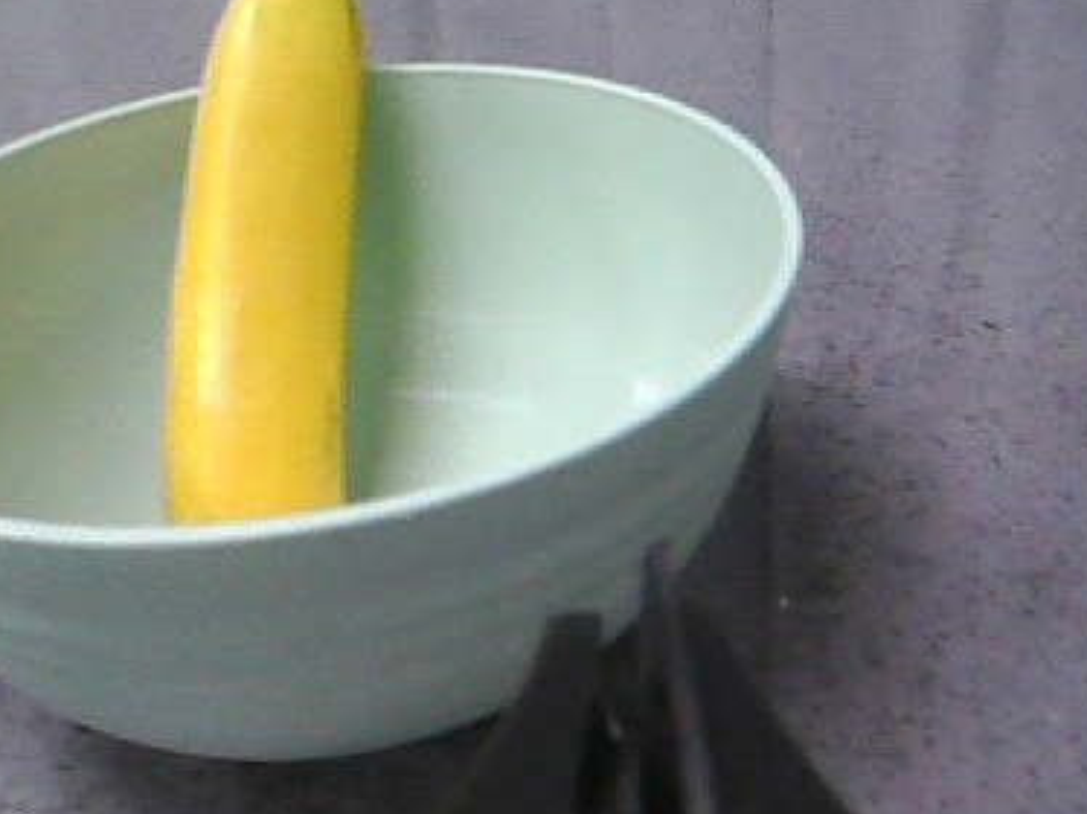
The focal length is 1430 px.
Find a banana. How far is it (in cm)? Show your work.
Location: (271, 190)
Endpoints: (180, 226), (351, 234)
Apparent size = sqrt((351 - 180)^2 + (234 - 226)^2) = 171 px
Actual size: about 3.9 cm
Distance = focal length * actual size / apparent size = 1430 * 3.9 / 171 = 32.6 cm
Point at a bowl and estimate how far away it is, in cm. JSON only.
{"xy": [574, 271], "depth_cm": 37.2}
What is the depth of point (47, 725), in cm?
31.1
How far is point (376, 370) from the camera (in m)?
0.384
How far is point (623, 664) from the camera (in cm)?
10.1
